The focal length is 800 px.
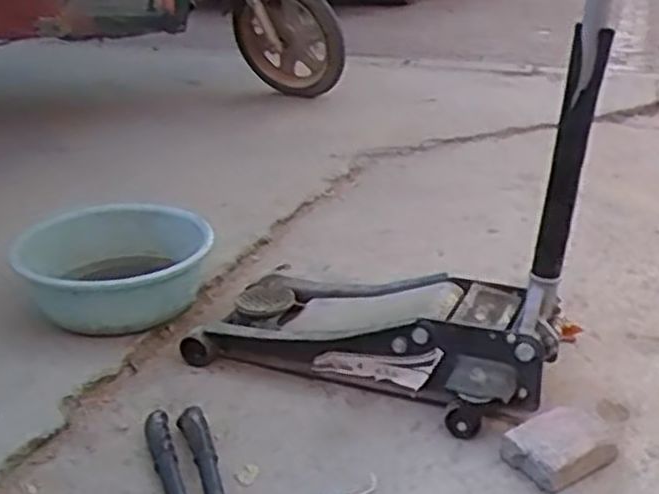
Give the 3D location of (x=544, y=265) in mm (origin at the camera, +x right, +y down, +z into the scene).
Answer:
(317, 27, 1179)

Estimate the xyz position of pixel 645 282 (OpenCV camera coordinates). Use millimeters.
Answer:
(640, 72, 1621)

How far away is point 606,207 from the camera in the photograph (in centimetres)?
203.0

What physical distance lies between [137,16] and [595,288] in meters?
1.493

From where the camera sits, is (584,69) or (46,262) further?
(46,262)

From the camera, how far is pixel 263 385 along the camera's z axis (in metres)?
1.311

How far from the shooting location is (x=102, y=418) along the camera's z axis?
119.3 cm

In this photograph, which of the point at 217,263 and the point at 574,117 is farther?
the point at 217,263

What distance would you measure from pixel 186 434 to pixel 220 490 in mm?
133

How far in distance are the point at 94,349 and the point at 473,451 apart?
631 mm

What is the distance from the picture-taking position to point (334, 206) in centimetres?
205.5

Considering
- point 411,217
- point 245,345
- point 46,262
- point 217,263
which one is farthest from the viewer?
point 411,217

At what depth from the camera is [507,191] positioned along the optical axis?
210.4 centimetres

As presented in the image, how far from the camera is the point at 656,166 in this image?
2266mm

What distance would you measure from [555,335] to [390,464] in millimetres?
322

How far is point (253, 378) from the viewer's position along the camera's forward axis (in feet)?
4.345

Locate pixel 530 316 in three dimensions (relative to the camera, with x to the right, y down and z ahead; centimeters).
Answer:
(29.8, 10.3, 118.8)

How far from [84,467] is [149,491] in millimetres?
101

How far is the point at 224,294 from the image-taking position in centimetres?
157.9

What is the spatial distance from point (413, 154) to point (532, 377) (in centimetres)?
137.8

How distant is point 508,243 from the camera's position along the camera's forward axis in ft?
6.027

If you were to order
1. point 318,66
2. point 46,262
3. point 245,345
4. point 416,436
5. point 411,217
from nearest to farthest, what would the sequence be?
point 416,436 → point 245,345 → point 46,262 → point 411,217 → point 318,66

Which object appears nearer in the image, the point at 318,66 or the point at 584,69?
the point at 584,69
